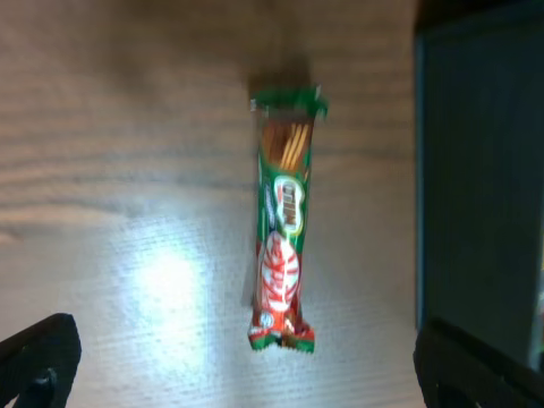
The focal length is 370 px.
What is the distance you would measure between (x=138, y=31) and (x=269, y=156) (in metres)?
0.084

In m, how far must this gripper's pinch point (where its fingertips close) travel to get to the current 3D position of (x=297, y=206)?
0.087

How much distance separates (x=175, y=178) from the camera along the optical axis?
18.9 cm

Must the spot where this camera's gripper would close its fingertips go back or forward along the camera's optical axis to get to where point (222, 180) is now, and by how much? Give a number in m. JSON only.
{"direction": "forward", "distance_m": 0.099}

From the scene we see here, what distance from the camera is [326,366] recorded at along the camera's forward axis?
242 mm

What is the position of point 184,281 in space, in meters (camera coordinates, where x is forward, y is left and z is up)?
(0.207, 0.050, -0.044)

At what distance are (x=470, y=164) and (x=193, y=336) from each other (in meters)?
0.174

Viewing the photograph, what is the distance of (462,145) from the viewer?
0.569 ft

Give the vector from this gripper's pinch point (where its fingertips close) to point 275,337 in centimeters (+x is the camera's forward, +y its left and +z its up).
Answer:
(10.6, -1.0, -3.9)

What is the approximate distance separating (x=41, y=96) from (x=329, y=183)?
151 mm

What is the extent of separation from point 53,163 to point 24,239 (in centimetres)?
4.5

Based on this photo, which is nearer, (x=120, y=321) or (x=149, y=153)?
(x=149, y=153)

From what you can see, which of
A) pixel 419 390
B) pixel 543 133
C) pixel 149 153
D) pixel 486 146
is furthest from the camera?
pixel 419 390

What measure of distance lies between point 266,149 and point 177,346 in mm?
133

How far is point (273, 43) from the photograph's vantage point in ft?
0.587

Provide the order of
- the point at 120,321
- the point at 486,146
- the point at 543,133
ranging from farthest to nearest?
1. the point at 120,321
2. the point at 486,146
3. the point at 543,133

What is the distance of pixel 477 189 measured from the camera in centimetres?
16.8

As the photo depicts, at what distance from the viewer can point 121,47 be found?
0.548ft

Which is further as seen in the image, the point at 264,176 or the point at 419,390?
the point at 419,390

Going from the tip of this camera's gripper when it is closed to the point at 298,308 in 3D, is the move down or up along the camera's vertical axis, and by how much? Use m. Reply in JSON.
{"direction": "down", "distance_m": 0.021}

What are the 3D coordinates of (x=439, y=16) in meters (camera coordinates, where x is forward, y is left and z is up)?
(0.189, -0.083, 0.094)

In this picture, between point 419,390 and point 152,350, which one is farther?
point 419,390

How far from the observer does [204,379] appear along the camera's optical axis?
0.229 meters

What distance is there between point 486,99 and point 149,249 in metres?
0.174

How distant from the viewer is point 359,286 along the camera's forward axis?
22.8 centimetres

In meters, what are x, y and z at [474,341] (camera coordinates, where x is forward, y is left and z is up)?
(0.080, -0.042, -0.029)

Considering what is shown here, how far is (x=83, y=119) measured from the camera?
173 millimetres
